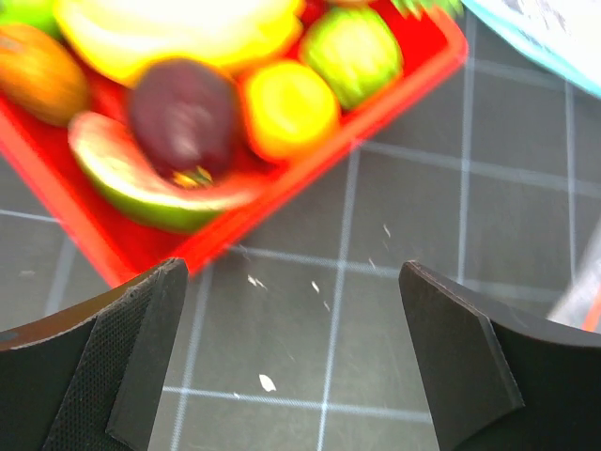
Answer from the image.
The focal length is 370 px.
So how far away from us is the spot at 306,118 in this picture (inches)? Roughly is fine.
10
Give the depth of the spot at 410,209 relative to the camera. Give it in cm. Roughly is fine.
32
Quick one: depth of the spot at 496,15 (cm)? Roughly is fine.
36
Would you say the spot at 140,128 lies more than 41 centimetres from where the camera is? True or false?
False.
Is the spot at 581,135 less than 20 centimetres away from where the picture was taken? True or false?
False.
